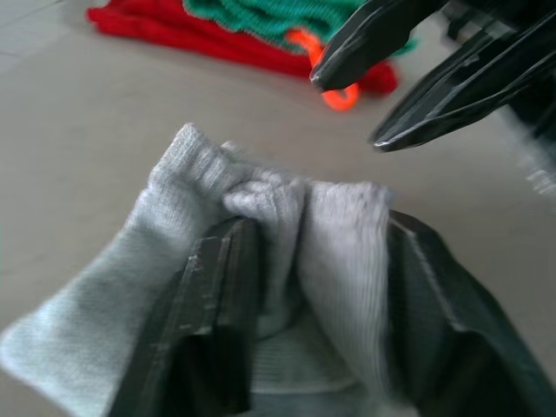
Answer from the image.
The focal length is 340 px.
Along the camera's viewing axis, the surface at (530, 43) is 10 centimeters out.
As far as I can tell, the surface at (465, 39) is 13 centimeters from the camera.
Between the surface at (394, 288) and the surface at (232, 81), the one closer to the camera is the surface at (394, 288).
In terms of distance to the camera, between the surface at (314, 348) and the surface at (43, 25) the larger belongs to the surface at (43, 25).
The z-distance from the camera to the surface at (358, 45) is 13 centimeters.
The vector from the surface at (394, 288) to the surface at (465, 39) has a length of 11 centimeters.
